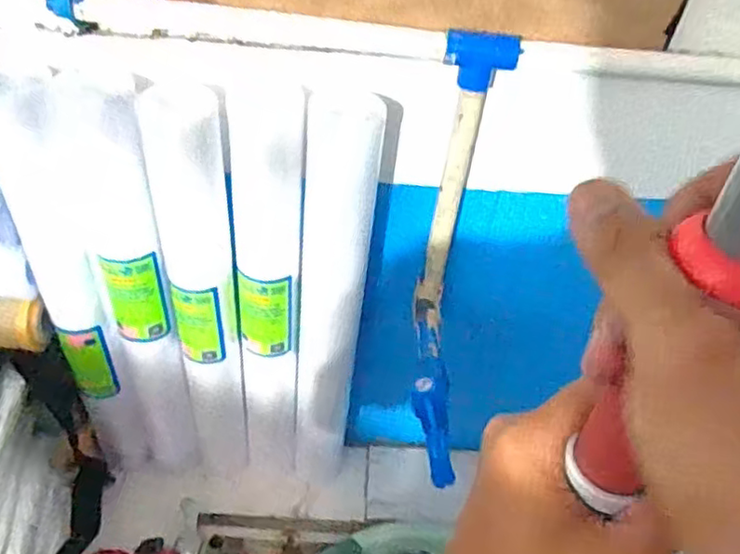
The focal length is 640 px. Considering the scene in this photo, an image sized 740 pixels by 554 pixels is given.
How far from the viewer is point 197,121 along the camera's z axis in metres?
0.470

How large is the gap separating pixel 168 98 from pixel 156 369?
320 mm

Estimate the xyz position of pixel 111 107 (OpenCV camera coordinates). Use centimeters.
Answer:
(-20.0, -13.1, 49.7)

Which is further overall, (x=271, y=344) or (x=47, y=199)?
(x=271, y=344)

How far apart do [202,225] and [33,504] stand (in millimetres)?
371

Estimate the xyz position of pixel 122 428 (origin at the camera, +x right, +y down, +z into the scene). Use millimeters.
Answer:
(-299, 183, 776)

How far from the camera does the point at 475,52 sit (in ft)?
1.602

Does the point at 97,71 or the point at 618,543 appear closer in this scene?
the point at 618,543

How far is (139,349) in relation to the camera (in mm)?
672

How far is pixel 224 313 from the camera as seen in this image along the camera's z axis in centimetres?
62.6

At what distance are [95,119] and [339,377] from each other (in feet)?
1.178

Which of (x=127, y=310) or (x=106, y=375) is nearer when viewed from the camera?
(x=127, y=310)

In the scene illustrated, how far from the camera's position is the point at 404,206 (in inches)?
23.71

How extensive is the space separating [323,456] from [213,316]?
0.285 metres

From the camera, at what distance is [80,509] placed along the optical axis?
2.407 feet

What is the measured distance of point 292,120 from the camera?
513mm

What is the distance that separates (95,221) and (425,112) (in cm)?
30.8

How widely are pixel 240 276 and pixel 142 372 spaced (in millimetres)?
180

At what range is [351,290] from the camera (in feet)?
2.009

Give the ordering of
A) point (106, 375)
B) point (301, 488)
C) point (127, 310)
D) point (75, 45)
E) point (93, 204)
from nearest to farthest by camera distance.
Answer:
point (75, 45) < point (93, 204) < point (127, 310) < point (106, 375) < point (301, 488)

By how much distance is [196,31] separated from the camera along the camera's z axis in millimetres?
511

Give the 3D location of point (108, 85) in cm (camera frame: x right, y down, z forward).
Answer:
(-19.8, -14.5, 48.7)

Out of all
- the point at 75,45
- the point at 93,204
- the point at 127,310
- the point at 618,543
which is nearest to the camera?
the point at 618,543
